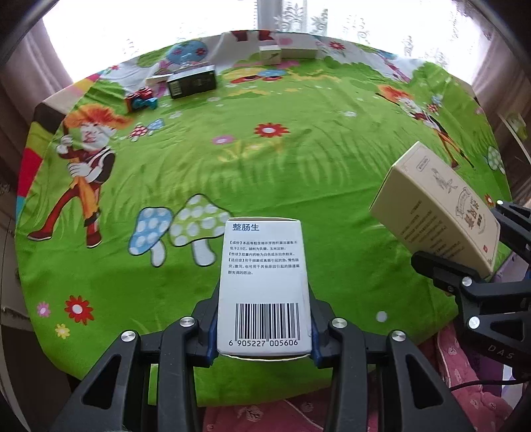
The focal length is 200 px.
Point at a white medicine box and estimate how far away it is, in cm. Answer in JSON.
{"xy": [264, 282], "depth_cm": 8.8}
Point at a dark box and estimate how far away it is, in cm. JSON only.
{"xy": [192, 83], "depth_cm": 26.4}
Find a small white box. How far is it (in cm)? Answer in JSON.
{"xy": [269, 54], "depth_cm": 31.1}
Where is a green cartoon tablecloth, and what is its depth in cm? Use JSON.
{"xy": [299, 173], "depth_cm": 19.3}
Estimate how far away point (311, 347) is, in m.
0.072
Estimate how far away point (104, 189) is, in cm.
19.9
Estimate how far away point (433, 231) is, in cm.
9.2
